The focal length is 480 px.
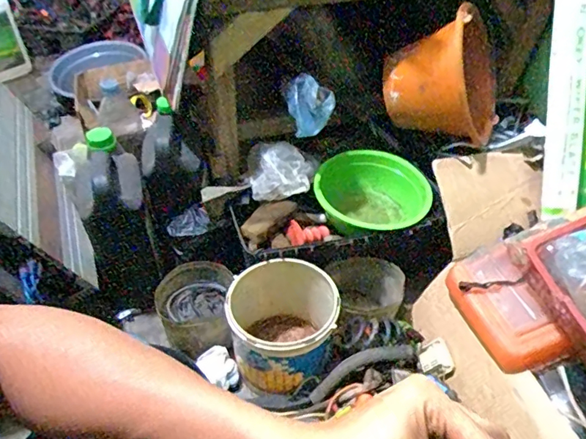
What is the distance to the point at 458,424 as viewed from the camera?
256 mm

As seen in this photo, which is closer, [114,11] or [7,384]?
[7,384]

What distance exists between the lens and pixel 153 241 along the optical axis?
34.94 inches

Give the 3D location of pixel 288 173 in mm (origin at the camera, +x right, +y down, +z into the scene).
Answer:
(-9, -87, 920)

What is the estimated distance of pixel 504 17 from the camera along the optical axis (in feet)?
3.073

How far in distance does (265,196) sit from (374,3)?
15.83 inches

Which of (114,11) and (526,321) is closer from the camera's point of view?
(526,321)

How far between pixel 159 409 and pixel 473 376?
25.27 inches

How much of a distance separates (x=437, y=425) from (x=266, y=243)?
0.643 meters

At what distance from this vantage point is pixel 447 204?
88.5 centimetres

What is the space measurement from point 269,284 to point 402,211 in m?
0.334

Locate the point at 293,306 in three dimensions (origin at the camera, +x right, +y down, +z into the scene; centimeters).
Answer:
(0.2, 16.8, 93.4)

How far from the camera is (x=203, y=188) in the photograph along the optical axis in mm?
943

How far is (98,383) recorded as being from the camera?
11.74 inches

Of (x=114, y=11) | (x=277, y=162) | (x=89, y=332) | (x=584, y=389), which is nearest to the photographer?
(x=89, y=332)

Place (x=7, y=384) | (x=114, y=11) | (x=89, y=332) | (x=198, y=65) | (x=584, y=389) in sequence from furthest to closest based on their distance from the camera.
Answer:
(x=114, y=11), (x=198, y=65), (x=584, y=389), (x=89, y=332), (x=7, y=384)

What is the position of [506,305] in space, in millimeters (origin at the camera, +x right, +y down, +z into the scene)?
(332, 134, 750)

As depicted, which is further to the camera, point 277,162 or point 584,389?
point 277,162

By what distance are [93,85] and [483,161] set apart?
3.006 feet

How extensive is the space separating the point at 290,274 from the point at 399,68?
431 mm

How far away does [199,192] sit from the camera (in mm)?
934

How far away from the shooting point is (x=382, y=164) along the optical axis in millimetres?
1019

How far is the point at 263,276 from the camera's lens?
2.805 feet
